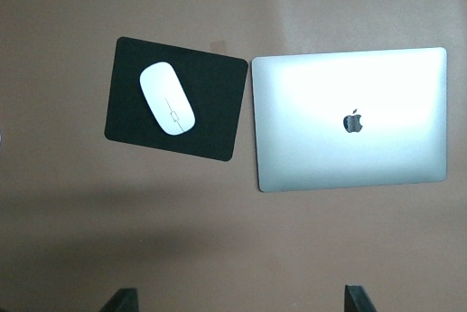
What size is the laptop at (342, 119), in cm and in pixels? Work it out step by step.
True span ≈ 30.3 cm
Edge pixels: (254, 124), (447, 114)
Apparent span = √((447 - 254)² + (124 - 114)²) = 193 px
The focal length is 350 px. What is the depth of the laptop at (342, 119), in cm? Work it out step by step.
Depth = focal length · true span / apparent span = 350 · 30.3 / 193 = 54.9 cm
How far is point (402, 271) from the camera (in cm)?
58.4
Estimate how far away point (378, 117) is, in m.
0.55
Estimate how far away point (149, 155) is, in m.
0.55
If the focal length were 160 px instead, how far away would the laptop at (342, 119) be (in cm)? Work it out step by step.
Depth = focal length · true span / apparent span = 160 · 30.3 / 193 = 25.1 cm
